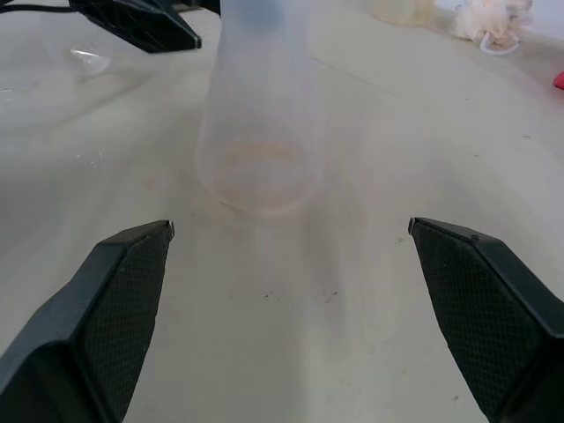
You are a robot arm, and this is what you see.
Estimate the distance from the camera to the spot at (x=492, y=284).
~6.7 cm
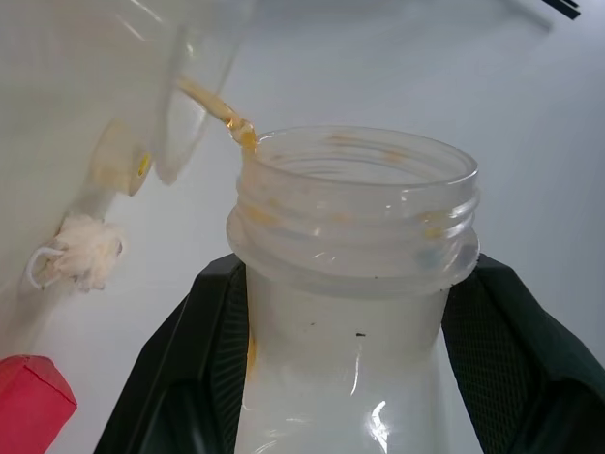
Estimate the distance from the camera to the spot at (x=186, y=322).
~6.5 cm
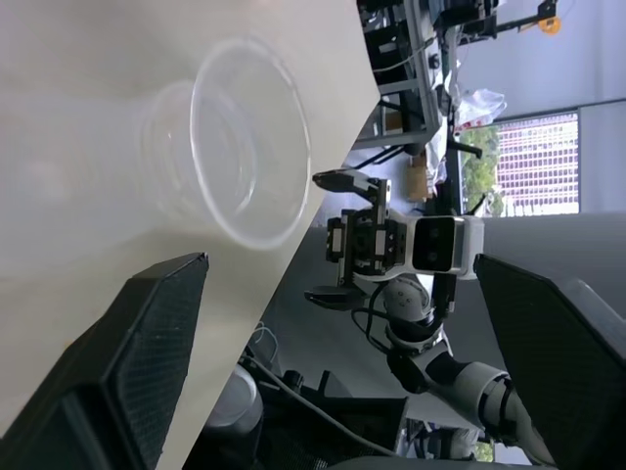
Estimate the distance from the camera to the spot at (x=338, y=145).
~52.8 cm
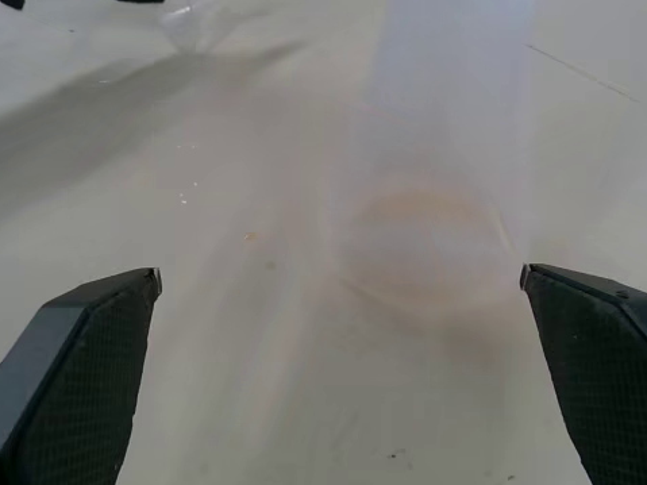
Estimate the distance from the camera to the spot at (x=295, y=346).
~20.5 cm
